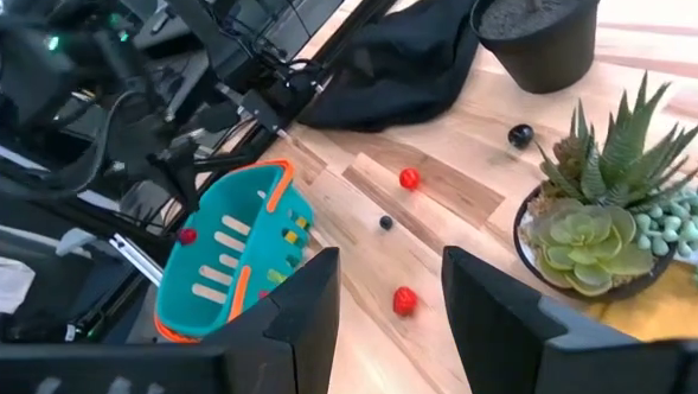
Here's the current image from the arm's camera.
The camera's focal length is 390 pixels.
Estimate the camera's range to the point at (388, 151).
Its depth is about 52.3 cm.
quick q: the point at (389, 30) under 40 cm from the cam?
no
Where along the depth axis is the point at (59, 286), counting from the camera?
Roughly 164.3 cm.
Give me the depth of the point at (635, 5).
The depth is 40.7 cm.
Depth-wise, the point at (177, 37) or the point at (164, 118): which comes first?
It's the point at (164, 118).
